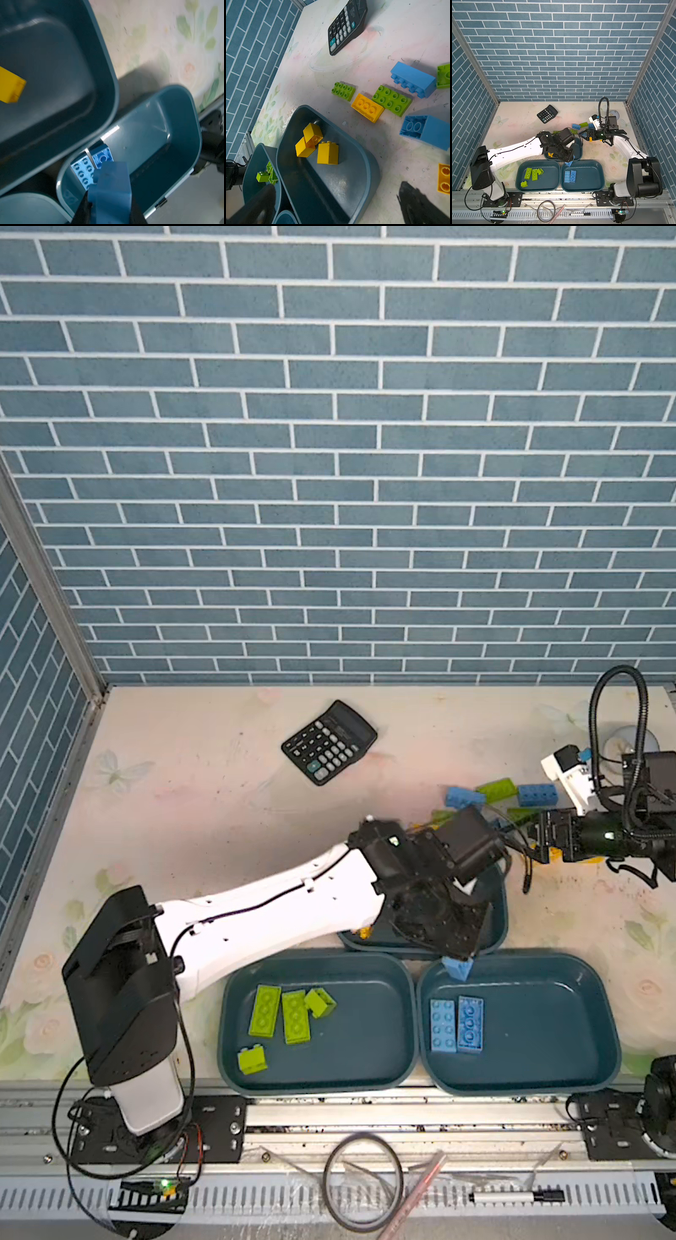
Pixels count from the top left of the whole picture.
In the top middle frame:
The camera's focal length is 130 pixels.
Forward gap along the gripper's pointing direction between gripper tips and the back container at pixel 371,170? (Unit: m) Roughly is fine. ~0.06 m.
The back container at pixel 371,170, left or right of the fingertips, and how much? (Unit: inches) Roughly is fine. Right: 2 in.
